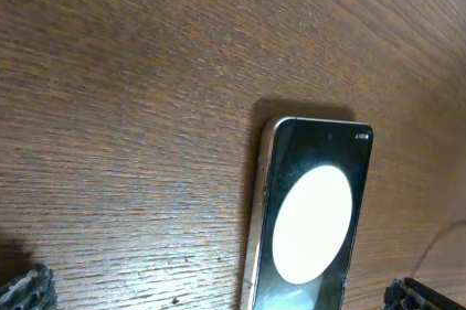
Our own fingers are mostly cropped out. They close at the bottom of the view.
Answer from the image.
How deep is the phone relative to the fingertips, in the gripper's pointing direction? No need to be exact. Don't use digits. three inches
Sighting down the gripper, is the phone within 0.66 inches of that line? no
